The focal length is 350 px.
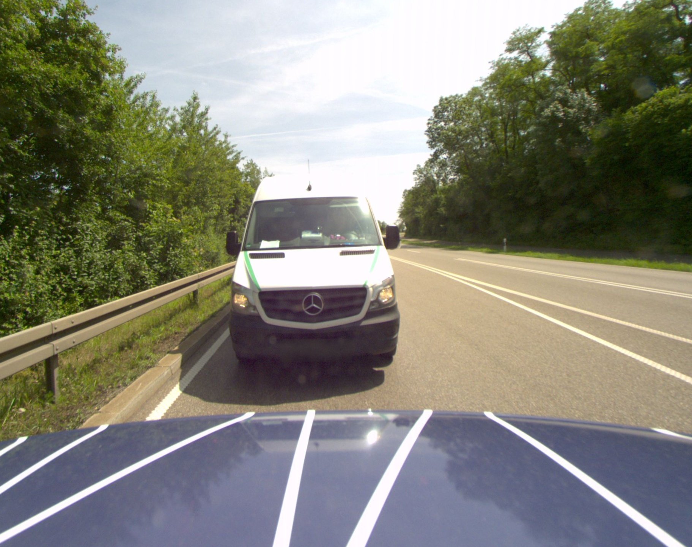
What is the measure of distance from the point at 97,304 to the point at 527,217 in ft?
119

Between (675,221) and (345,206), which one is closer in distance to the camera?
(345,206)

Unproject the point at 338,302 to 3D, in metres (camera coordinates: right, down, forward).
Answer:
(-0.10, 0.27, 3.42)

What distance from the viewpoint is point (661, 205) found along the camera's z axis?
22.1 metres

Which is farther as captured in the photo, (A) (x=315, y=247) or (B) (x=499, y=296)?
(B) (x=499, y=296)

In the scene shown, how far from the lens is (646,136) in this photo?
64.7 ft

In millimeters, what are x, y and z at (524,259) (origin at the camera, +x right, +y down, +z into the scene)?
(9578, -868, 20084)

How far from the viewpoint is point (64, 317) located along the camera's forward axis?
6091 millimetres

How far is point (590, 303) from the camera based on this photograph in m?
8.36

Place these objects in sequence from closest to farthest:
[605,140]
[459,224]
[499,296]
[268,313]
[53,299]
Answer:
[268,313] < [53,299] < [499,296] < [605,140] < [459,224]

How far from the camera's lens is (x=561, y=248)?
95.9ft

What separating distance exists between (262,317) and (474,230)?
51.1 meters

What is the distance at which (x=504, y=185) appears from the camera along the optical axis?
116 ft

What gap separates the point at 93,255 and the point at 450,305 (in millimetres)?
7921

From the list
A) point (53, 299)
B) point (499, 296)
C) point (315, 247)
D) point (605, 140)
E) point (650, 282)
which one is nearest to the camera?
point (315, 247)

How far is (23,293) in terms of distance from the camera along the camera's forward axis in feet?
16.4

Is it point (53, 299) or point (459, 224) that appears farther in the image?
point (459, 224)

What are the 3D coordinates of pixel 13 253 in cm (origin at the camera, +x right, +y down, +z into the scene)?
(-543, -31, 510)

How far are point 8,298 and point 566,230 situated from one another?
3475 centimetres

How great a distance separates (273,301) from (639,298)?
9.25 m

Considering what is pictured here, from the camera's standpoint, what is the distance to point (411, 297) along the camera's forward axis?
9.21 m

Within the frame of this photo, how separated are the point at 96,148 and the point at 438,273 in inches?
466

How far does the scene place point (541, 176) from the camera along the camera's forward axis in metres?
28.2
